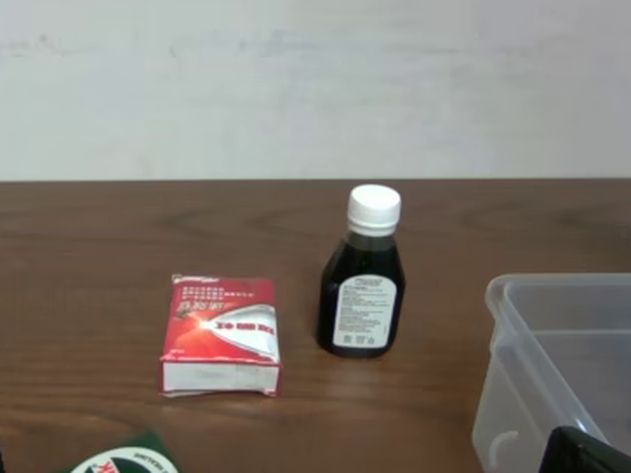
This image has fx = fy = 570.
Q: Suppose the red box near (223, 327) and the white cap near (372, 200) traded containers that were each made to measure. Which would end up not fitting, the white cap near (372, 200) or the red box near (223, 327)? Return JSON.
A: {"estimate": "the red box"}
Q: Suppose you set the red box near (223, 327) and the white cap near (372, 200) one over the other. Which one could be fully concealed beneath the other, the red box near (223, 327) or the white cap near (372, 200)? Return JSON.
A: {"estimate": "the white cap"}
